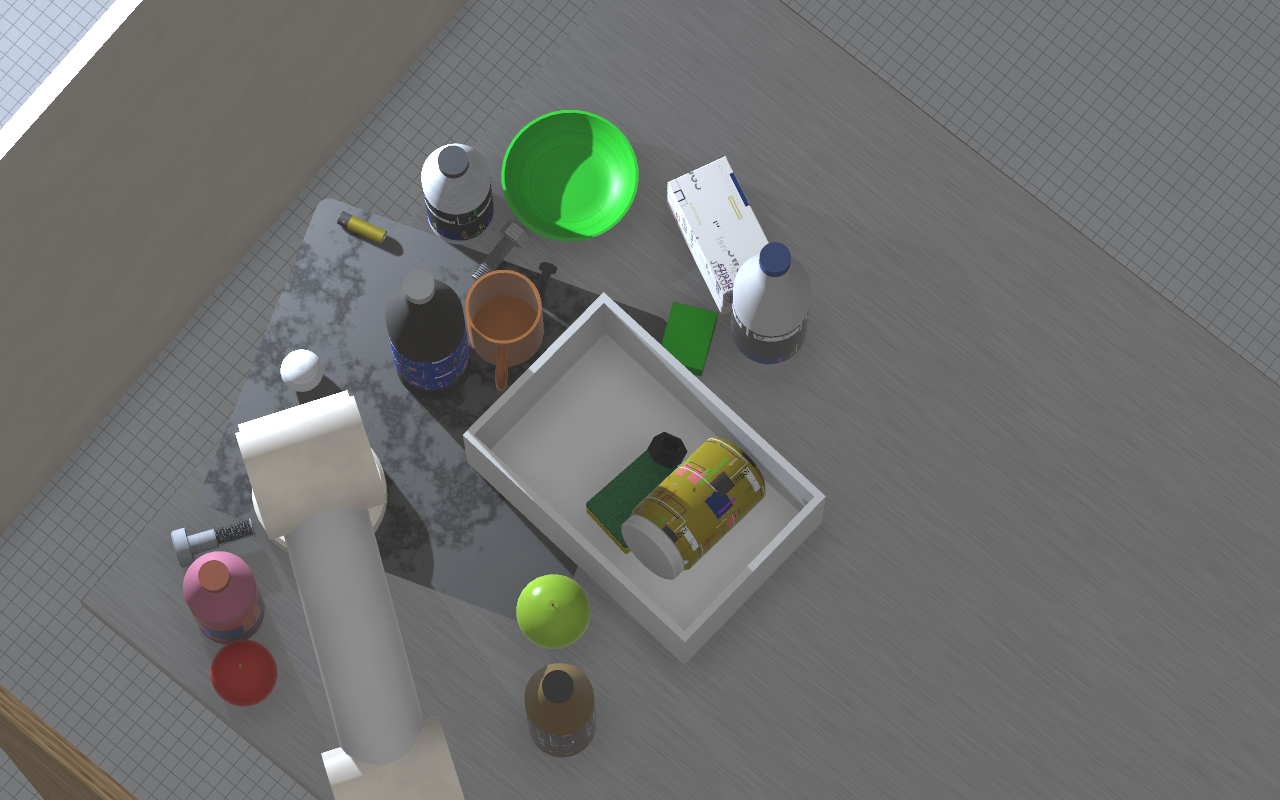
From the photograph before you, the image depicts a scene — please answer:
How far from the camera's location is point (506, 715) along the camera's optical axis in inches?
180.70

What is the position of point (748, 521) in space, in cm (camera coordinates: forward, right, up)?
(463.3, 10.9, -12.2)

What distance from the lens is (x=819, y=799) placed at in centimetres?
456.8

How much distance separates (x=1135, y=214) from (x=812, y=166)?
97.7 centimetres

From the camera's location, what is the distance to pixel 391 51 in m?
5.535

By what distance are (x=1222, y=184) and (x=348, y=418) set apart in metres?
1.818

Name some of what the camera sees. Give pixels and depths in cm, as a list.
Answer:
- bolt (503,248): 468.5 cm

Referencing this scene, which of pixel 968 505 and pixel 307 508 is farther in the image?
pixel 968 505

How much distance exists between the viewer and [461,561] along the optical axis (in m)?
4.627

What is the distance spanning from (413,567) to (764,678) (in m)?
0.368

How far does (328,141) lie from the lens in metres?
5.567

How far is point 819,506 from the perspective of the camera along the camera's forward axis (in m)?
4.536

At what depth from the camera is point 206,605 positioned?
4.479 m

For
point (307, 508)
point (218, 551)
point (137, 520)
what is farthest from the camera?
point (137, 520)

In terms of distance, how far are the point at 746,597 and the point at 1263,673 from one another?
519 millimetres

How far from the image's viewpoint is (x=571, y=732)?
4.451 meters

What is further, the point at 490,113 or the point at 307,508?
the point at 490,113

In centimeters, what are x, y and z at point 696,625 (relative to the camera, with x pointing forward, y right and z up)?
(448.8, 5.5, -21.9)
